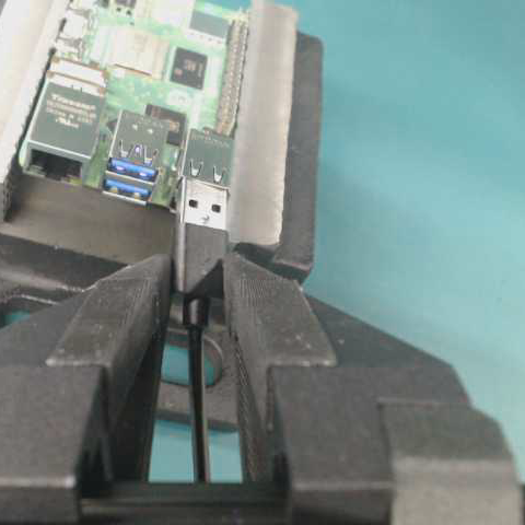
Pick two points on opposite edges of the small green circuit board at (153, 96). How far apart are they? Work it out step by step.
True size ~ 5.4 cm
Edge pixels: (49, 68), (224, 116)
Size in pixels = sqrt((224 - 49)**2 + (116 - 68)**2) = 181 px
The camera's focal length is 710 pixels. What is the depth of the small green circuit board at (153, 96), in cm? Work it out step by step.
Distance = focal length * true size / size in pixels = 710 * 5.4 / 181 = 21.2 cm
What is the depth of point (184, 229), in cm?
17.6
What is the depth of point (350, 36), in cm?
36.3
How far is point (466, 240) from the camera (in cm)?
31.3
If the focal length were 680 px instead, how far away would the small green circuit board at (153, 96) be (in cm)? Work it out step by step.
Distance = focal length * true size / size in pixels = 680 * 5.4 / 181 = 20.3 cm
